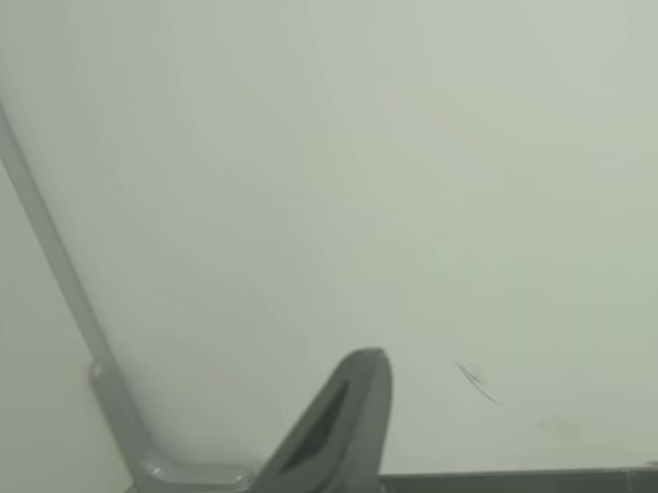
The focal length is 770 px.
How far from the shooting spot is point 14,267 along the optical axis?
1.082m

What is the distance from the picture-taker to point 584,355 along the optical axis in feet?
2.797

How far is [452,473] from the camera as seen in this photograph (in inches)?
39.04

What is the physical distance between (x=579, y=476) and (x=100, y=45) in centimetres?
75.1

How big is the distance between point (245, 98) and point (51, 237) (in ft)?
1.199

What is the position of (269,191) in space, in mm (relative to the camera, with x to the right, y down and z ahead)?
(-65, -60, 963)

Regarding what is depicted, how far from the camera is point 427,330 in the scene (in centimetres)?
93.2

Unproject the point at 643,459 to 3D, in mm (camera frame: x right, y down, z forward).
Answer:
(379, 254, 862)

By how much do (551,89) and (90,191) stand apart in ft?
1.956

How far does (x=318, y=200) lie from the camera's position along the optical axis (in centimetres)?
93.6

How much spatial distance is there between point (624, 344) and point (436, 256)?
239mm

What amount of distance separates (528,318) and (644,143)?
9.30 inches

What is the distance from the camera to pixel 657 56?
718 millimetres

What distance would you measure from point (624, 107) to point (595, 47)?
0.062 meters

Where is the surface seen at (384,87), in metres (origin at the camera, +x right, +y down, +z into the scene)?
(0.061, -0.162, 0.854)

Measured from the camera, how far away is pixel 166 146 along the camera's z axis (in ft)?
3.289

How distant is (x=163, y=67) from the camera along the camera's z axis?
96.4cm

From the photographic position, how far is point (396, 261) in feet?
3.017
